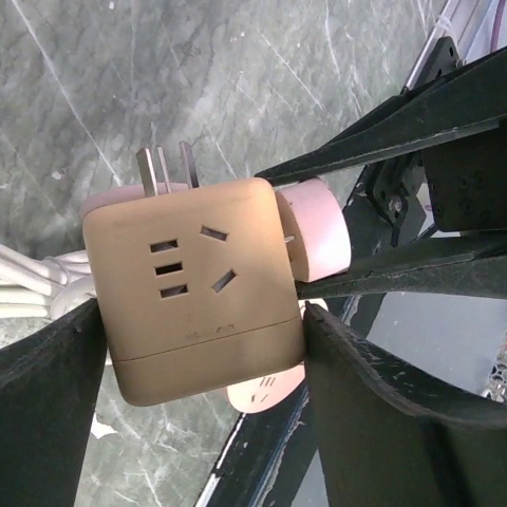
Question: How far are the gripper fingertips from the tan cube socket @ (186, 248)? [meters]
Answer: 0.032 meters

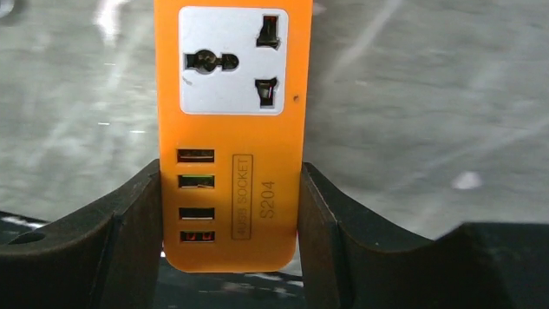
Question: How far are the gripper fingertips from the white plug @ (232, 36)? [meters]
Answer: 0.056 meters

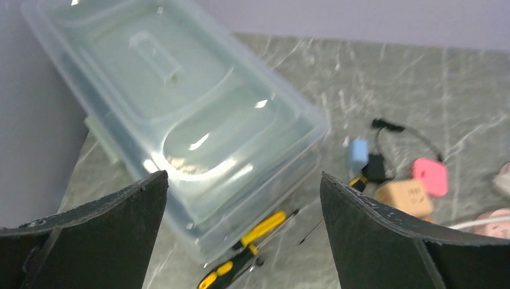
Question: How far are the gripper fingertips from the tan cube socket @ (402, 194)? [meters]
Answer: 0.354 meters

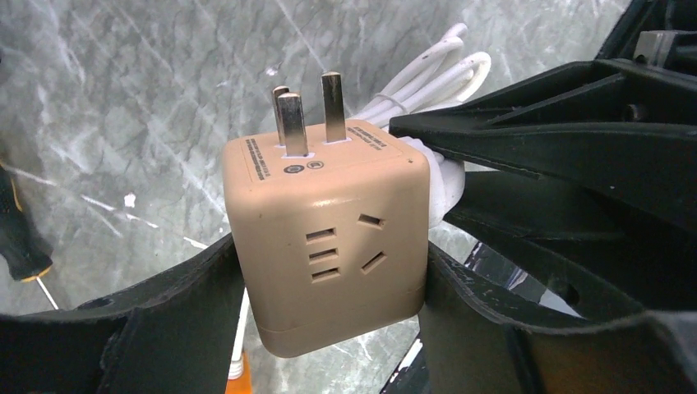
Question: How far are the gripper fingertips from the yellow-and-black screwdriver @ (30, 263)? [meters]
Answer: 0.163 meters

